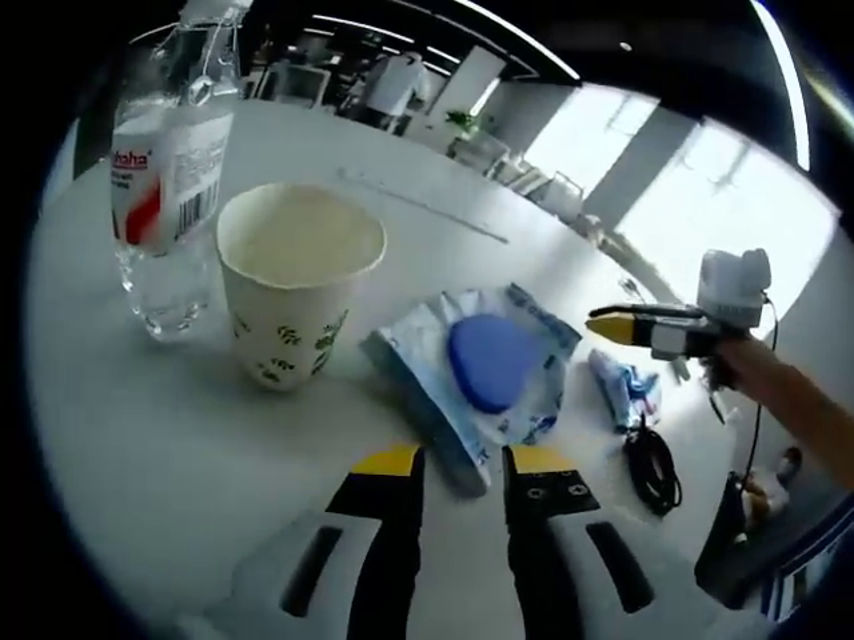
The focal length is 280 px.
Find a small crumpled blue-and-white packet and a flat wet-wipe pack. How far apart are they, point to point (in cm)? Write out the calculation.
Small crumpled blue-and-white packet: pixel (625, 391), depth ≈ 26.6 cm
Flat wet-wipe pack: pixel (487, 367), depth ≈ 19.7 cm
Gap in the image plane ≈ 16.8 cm
Depth gap = 26.6 − 19.7 = 6.9 cm
Total distance = √(gap in the image plane² + depth gap²) = √(16.8² + 6.9²) = 18.2 cm
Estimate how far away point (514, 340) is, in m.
0.238
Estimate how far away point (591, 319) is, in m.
0.248
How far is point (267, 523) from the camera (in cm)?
7.7
